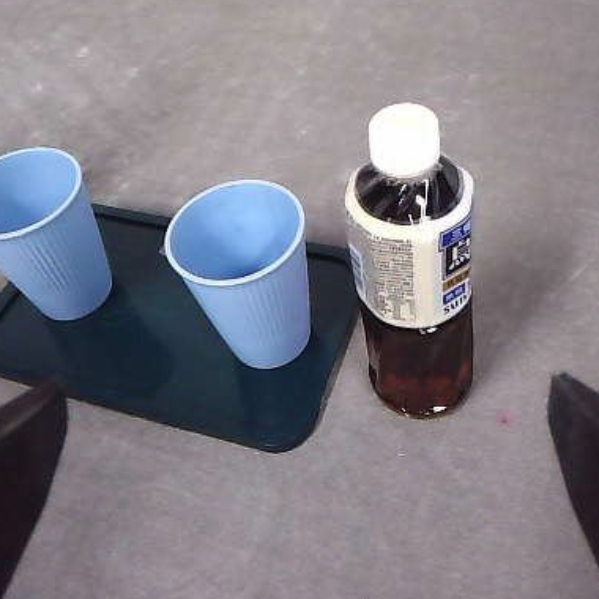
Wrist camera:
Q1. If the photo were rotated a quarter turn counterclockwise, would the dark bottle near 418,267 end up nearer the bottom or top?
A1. top

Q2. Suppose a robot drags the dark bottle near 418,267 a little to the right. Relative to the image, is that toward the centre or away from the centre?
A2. away from the centre

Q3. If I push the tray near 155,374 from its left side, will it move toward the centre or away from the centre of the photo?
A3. toward the centre

